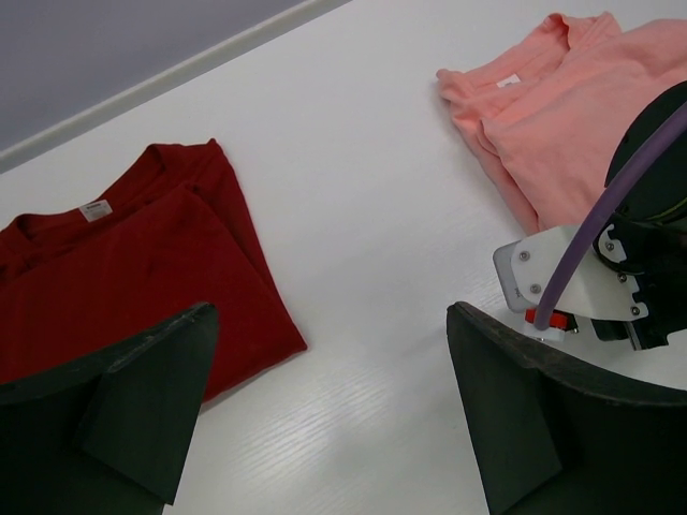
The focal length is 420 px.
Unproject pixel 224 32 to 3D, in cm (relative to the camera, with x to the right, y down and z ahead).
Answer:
(-14.6, -27.7, 50.0)

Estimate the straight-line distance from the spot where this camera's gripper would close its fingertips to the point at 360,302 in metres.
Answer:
0.22

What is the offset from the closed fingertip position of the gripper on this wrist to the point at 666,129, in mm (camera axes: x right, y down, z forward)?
(123, -65, 3)

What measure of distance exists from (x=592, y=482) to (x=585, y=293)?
177mm

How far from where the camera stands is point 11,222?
17.14 inches

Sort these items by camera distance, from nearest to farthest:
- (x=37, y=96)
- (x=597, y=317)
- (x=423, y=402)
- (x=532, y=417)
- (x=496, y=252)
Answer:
1. (x=532, y=417)
2. (x=597, y=317)
3. (x=496, y=252)
4. (x=423, y=402)
5. (x=37, y=96)

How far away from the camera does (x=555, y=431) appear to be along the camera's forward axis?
0.07 meters

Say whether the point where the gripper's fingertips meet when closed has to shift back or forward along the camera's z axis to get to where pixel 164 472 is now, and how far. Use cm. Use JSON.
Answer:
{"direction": "back", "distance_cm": 3.9}

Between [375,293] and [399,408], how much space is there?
99 millimetres

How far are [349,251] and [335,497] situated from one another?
203 mm

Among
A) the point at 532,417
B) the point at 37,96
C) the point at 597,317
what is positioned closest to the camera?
the point at 532,417

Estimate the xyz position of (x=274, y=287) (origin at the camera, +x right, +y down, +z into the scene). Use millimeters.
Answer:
(-65, 21, 380)

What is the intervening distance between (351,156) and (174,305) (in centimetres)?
22.2

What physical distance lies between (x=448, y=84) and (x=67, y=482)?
0.44 metres

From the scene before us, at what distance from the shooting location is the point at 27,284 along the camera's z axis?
1.227 feet

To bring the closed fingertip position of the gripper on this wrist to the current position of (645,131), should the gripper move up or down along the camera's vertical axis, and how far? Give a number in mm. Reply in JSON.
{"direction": "up", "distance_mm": 71}

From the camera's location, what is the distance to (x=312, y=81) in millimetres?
468

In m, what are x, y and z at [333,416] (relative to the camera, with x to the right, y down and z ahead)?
(-0.011, 0.124, 0.339)

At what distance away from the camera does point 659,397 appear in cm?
6.3

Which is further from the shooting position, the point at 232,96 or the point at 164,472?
the point at 232,96

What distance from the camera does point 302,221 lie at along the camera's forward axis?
1.331 feet

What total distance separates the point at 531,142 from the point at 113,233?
0.39 m

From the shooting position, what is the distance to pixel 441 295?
367 millimetres

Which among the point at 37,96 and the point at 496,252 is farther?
the point at 37,96

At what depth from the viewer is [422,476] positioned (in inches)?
12.52

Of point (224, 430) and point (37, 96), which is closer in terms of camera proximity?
point (224, 430)

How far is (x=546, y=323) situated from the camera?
22.0 cm
